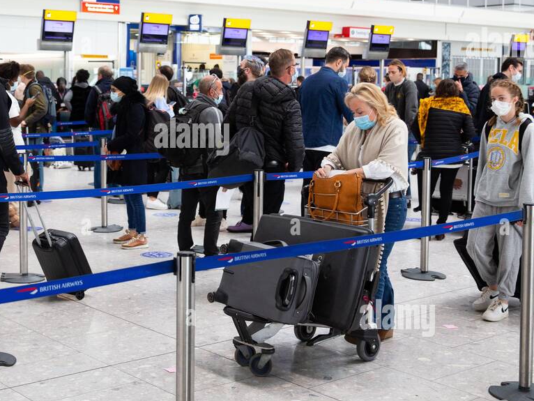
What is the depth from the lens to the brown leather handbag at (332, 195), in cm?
449.6
